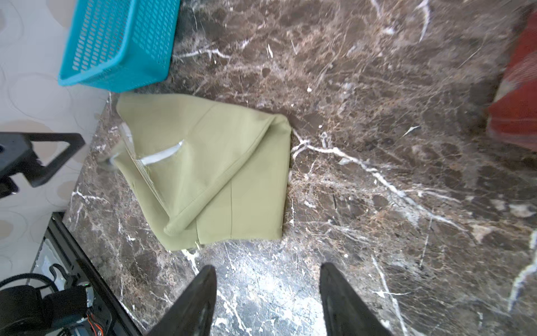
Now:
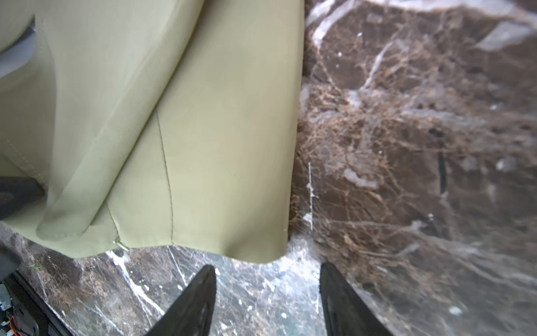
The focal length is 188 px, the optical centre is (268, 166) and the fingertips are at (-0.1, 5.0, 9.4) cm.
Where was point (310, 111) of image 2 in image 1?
[292, 180]
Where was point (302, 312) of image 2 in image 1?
[289, 269]
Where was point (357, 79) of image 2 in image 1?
[307, 170]
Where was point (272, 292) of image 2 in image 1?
[276, 260]
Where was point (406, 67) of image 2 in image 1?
[320, 167]
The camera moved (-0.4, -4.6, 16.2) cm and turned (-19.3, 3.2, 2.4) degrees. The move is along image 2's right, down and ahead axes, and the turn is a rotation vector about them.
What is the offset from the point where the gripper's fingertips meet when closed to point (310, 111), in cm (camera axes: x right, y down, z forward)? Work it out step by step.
Match in image 1: (292, 180)
Lens distortion: small
With the camera's turn undone = (292, 180) rotated by (19.3, -3.2, -2.4) degrees = (281, 115)
Parallax in x = 281 - 310 = -29 px
Pixels from centre = 281 - 268 = 13 px
Depth = (focal length * move right - pixels from centre * move ahead) / parallax = (188 * (-0.4) - 13 * 16.2) / (-29) = (-75.2 - 210.6) / (-29) = -285.8 / (-29) = 9.9 cm
Right of the camera ≈ 2.2 cm
Down from the camera ≈ -2.7 cm
Offset = (right, down, depth) - fingertips = (2.2, -2.7, 9.9) - (-0.1, 5.0, 9.4) = (2.3, -7.7, 0.5) cm
Between the fingers? no
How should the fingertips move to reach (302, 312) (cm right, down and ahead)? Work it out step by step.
Match in image 1: (289, 269)
Lens distortion: small
With the camera's turn undone = (289, 269) rotated by (19.3, -3.2, -2.4) degrees = (279, 196)
Parallax in y = 196 - 312 = -116 px
Pixels from centre = 196 - 166 = 30 px
Depth = (focal length * move down - pixels from centre * move ahead) / parallax = (188 * (-4.6) - 30 * 16.2) / (-116) = (-864.8 - 486) / (-116) = -1350.8 / (-116) = 11.6 cm
Right of the camera ≈ 2.1 cm
Down from the camera ≈ 8.4 cm
Offset = (right, down, depth) - fingertips = (2.1, 8.4, 11.6) - (-0.1, 5.0, 9.4) = (2.2, 3.4, 2.2) cm
Between the fingers? no
